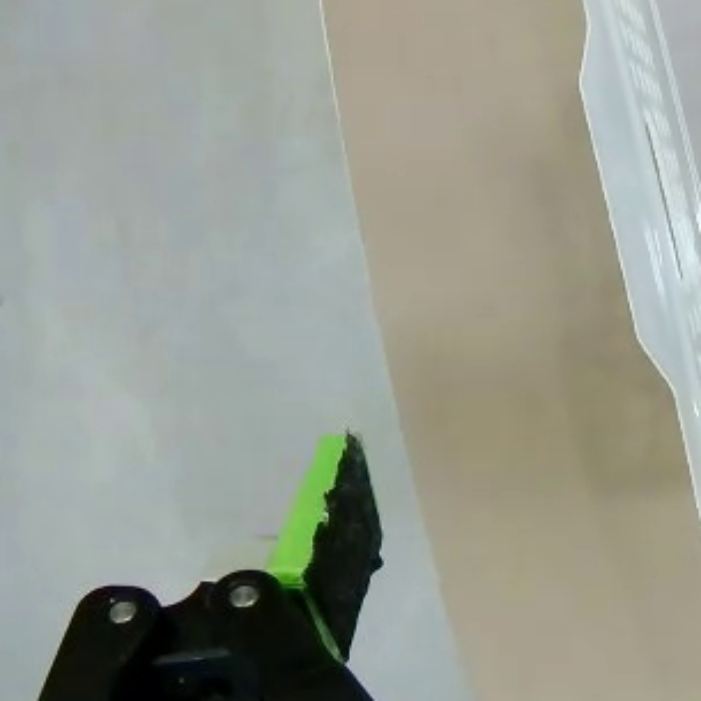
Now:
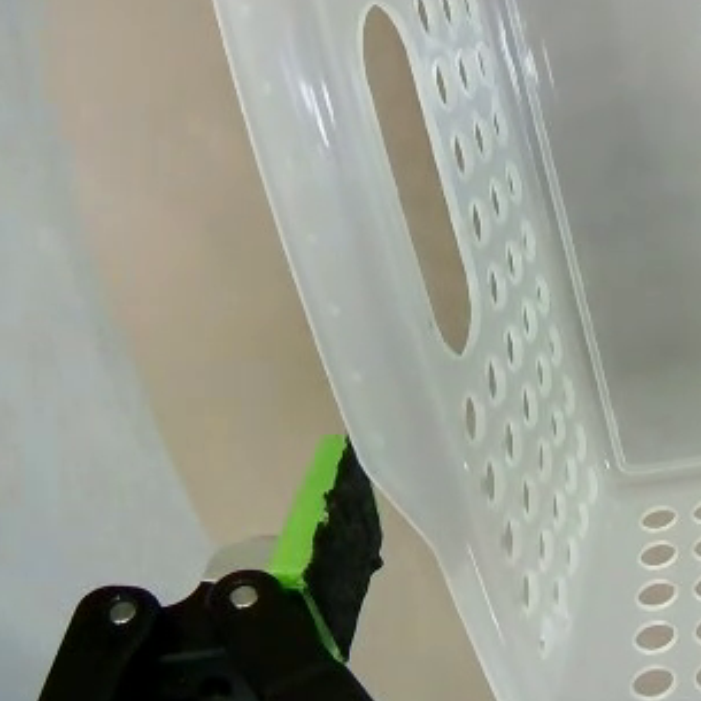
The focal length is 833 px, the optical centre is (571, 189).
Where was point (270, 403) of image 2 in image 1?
[500, 406]
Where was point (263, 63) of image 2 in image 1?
[603, 123]
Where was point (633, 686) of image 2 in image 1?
out of view
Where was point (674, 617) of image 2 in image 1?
out of view
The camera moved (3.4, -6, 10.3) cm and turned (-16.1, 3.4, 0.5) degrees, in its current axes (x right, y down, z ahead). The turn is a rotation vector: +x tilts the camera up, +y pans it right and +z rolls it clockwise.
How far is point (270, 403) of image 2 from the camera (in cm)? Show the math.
Same point in image 1: (500, 406)
Lens distortion: too large to triangulate
Estimated depth ≈ 19.9 cm
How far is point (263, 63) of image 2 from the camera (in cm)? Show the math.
Same point in image 1: (603, 123)
Lens distortion: too large to triangulate
Estimated depth ≈ 9.8 cm
